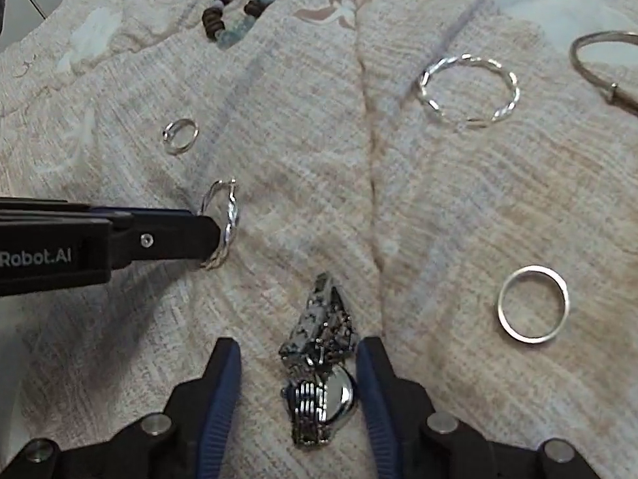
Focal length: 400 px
The camera is staying still. Which way should the bed cover at (631, 229) move so it's centred from side to side in the photo? -> left
In the picture, would the bed cover at (631, 229) be moved right or left to get to the silver link watch? -> left
In the image, should the silver link watch move up or down to reach the bed cover at (631, 229)? -> up
